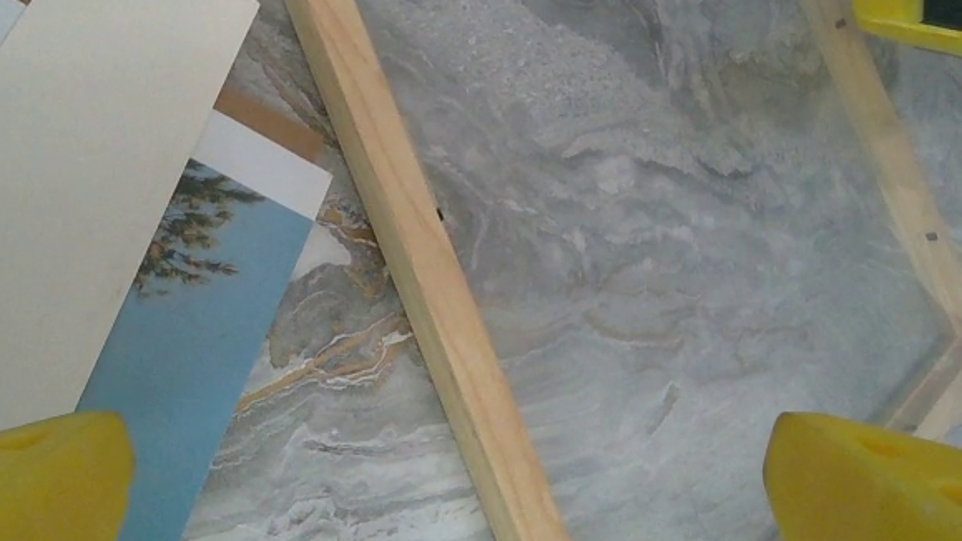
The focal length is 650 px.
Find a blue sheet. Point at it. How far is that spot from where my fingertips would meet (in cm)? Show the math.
Where the fingertips would meet: pixel (447, 450), depth ≈ 9.3 cm
Blue sheet: pixel (215, 304), depth ≈ 16.9 cm
Ahead = object depth - fingertip depth = 16.9 - 9.3 = 7.6 cm
Right of the fingertips ≈ -5.9 cm
Down from the fingertips ≈ -0.9 cm
Total distance = sqrt(ahead^2 + right^2 + down^2) = sqrt(7.6^2 + (-5.9)^2 + (-0.9)^2) = 9.7 cm
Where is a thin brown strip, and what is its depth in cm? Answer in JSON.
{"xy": [268, 121], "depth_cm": 19.0}
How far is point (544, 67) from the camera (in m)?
0.26
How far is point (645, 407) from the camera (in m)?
0.24
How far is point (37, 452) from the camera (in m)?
0.08
